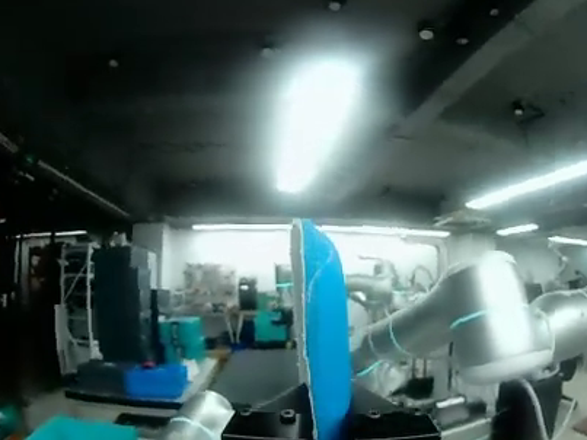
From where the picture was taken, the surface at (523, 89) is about 2.41 m away.
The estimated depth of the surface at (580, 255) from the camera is 4.11 m.
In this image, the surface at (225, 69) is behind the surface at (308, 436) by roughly 2.58 m.
